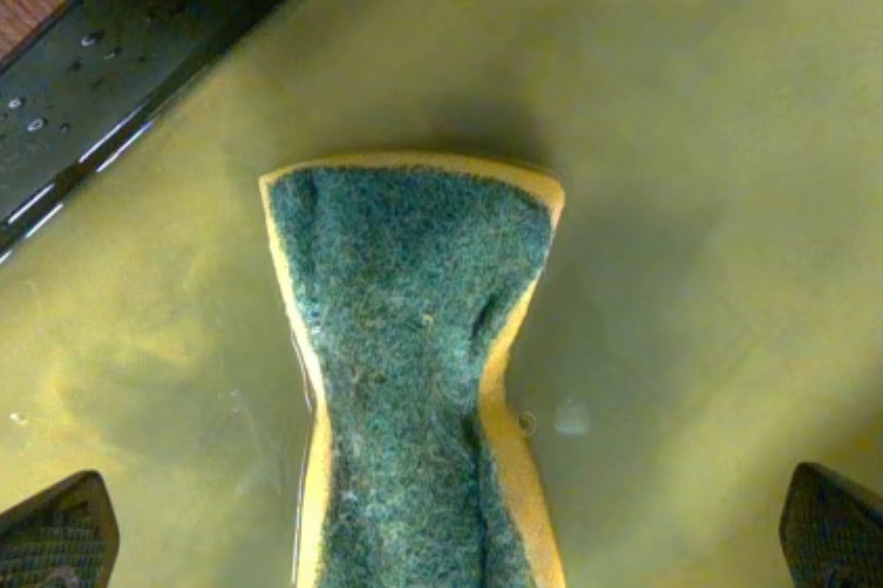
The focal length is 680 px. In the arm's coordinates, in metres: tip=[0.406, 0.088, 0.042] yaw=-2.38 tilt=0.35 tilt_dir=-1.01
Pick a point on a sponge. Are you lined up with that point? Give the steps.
Sponge: at (413, 233)
Going straight down, the gripper lands at: (437, 443)
Gap right in the picture ≈ -0.005 m
Gap up in the picture ≈ 0.037 m
Picture right, in the arm's axes = (cos(yaw), sin(yaw)) = (cos(-2.38), sin(-2.38)) = (-0.724, -0.690)
Picture up, in the arm's axes = (-sin(yaw), cos(yaw)) = (0.690, -0.724)
Move = gap right × picture right + gap up × picture up = -0.005 × (-0.724, -0.690) + 0.037 × (0.690, -0.724) = (0.029, -0.023) m
Target = tip + move = (0.406, 0.088) + (0.029, -0.023) = (0.435, 0.065) m
Length of the move = √(0.029² + (-0.023)²) = 0.037 m
Lined up (within 0.02 m)? 0.037 ≥ 0.02, so no
